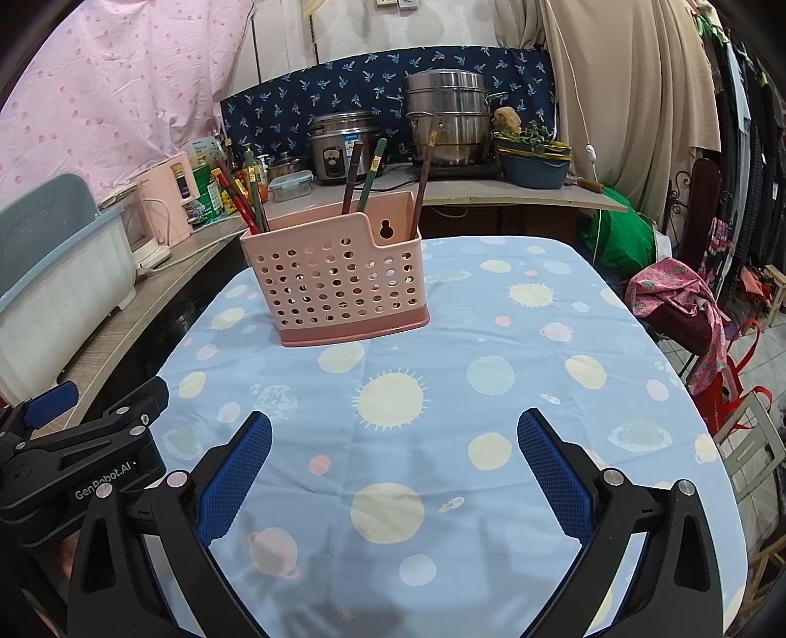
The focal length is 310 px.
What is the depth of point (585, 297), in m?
0.363
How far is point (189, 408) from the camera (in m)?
0.293
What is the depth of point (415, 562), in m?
0.162
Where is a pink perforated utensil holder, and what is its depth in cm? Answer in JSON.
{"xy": [337, 278], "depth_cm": 30.9}
